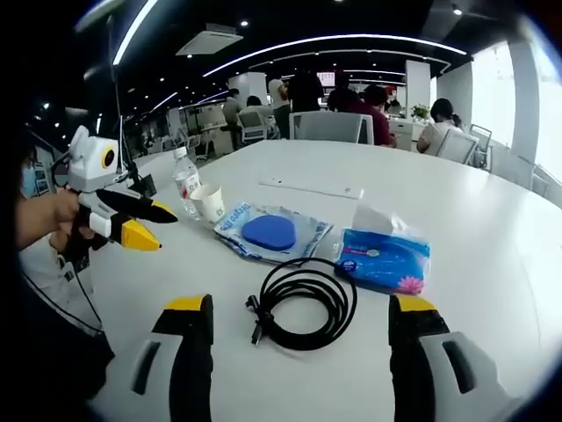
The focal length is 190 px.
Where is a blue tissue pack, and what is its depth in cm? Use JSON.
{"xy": [391, 261], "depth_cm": 23.2}
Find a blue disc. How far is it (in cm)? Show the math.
Location: (270, 232)
Edges: (241, 232), (294, 232)
Size in pixels = 294 − 241 = 53 px
Actual size ≈ 10.1 cm
Depth = focal length × actual size / size in pixels = 190 × 10.1 / 53 = 36.2 cm
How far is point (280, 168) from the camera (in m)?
0.665
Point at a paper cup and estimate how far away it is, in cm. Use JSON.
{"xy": [209, 197], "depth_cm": 33.5}
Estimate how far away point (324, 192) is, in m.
0.481
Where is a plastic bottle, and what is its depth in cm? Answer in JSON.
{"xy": [186, 175], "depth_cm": 36.1}
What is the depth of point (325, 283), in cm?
24.6
